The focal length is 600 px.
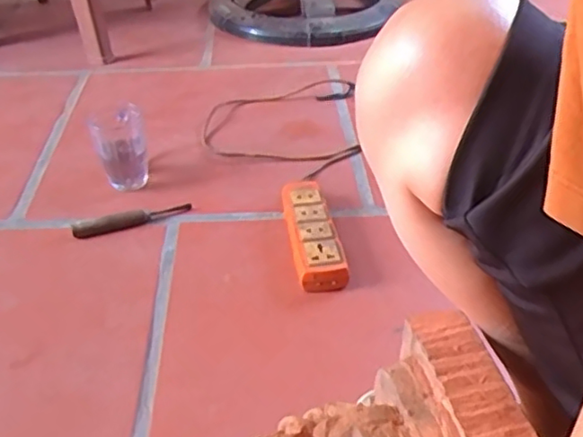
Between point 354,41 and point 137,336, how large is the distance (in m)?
0.895

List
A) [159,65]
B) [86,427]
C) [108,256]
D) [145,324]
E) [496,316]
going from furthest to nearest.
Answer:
[159,65] → [108,256] → [145,324] → [86,427] → [496,316]

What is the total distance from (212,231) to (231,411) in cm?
28.8

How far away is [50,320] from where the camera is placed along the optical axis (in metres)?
0.704

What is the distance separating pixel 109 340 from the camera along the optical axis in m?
0.696

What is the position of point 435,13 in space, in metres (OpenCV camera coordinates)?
(0.075, -0.106, 0.316)

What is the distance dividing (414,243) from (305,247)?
39.2 cm

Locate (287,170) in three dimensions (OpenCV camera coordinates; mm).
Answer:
(-6, -77, 956)

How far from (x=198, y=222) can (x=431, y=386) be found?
528 mm

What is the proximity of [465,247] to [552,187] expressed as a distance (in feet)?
0.260

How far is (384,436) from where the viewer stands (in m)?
0.367

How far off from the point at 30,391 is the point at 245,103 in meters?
0.685

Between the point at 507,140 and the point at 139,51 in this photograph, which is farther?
the point at 139,51

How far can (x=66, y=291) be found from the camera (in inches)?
29.28

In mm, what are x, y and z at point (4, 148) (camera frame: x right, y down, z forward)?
(-514, -126, 1066)

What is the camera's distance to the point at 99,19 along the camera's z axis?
1340mm

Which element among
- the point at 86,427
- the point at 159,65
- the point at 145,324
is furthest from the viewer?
the point at 159,65

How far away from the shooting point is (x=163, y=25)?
1.469m

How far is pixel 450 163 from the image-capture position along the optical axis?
0.315 m

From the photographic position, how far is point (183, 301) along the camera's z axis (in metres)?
0.720

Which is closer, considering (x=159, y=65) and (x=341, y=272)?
(x=341, y=272)

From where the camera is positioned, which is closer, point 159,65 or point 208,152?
point 208,152

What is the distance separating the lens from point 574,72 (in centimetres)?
28.3
